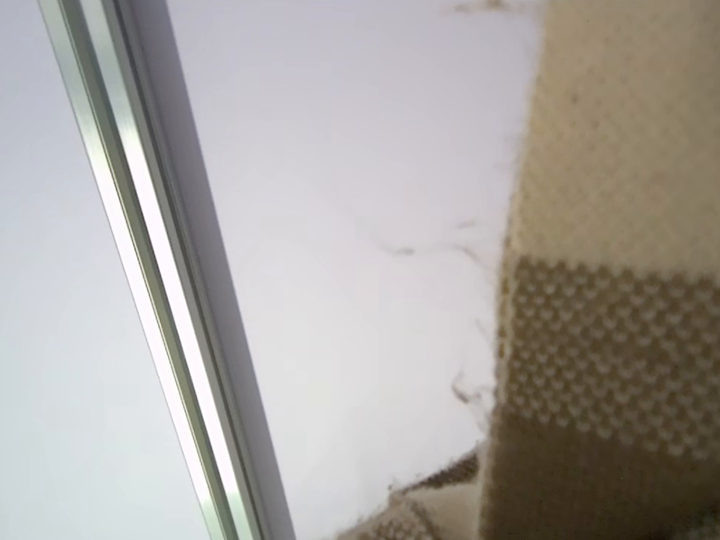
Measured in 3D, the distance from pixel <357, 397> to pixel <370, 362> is 3cm.
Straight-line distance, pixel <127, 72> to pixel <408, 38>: 15cm.
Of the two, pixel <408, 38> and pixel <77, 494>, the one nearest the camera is pixel <408, 38>.
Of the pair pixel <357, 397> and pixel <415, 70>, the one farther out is pixel <357, 397>.
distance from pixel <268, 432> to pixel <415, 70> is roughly 25cm
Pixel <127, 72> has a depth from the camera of 29cm.
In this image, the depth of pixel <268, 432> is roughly 36cm.
